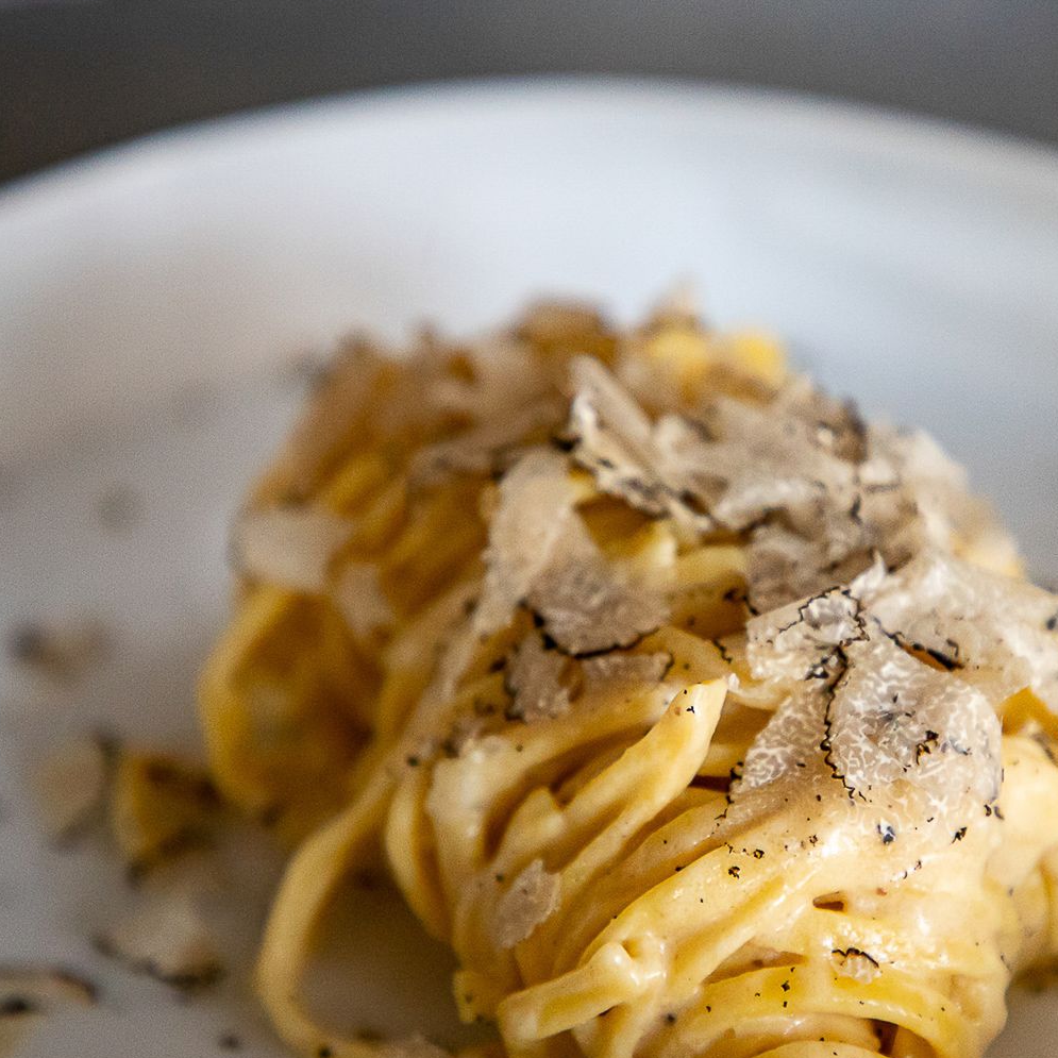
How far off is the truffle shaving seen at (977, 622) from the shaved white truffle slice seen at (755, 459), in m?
~0.032 metres
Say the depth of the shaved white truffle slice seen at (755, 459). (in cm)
~29.8 centimetres
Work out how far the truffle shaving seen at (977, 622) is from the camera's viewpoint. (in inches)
~11.1 inches
